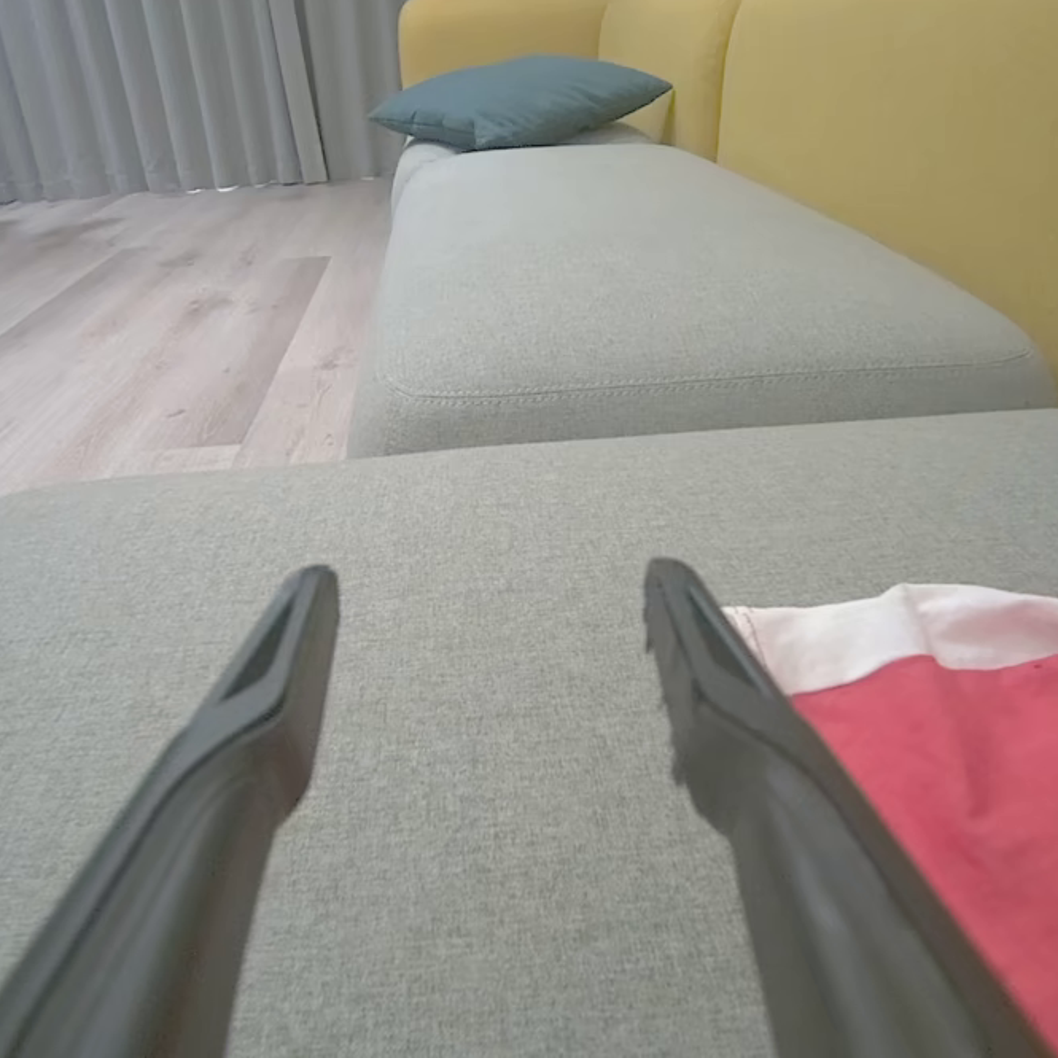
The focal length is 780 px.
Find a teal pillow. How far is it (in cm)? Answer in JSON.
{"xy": [525, 101], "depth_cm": 151.8}
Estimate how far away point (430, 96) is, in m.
1.624
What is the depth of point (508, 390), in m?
0.580
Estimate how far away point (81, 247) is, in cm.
258.9
